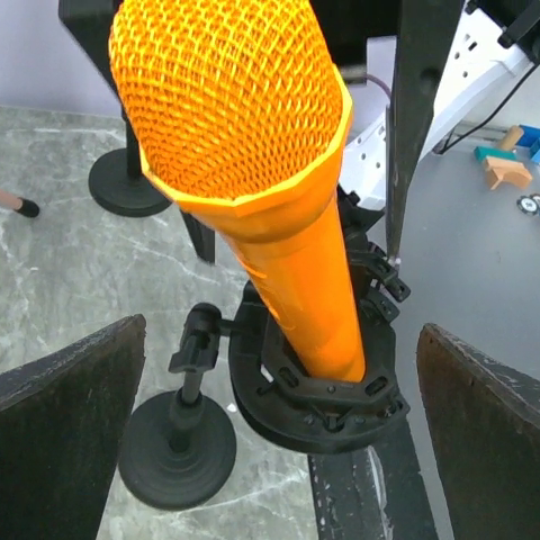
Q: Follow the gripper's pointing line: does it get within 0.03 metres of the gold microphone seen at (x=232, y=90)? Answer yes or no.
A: no
